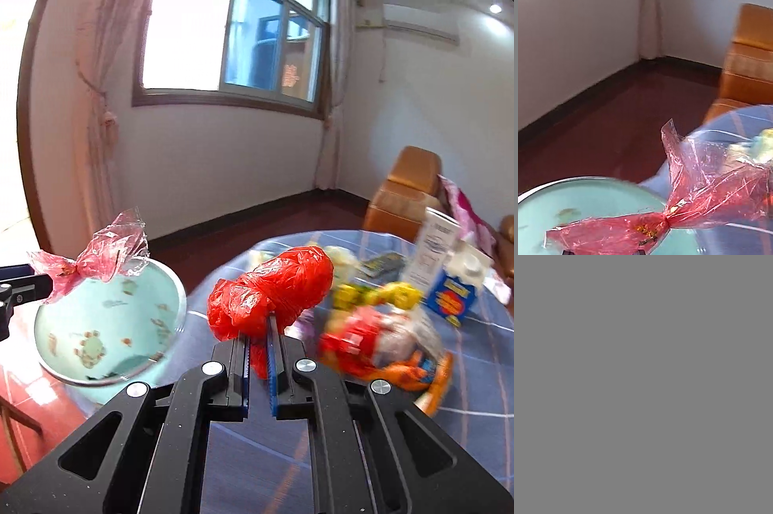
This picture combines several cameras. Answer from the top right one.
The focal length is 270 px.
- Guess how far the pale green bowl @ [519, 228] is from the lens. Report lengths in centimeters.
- About 26.9 cm.
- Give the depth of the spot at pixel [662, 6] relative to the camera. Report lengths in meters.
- About 2.517 m.
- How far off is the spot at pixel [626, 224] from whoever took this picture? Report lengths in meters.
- About 0.131 m.
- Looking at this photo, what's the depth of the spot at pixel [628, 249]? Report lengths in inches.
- About 4.9 in.
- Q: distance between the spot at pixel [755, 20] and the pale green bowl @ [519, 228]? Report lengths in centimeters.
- About 158.0 cm.
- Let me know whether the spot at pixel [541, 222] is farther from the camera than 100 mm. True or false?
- True.
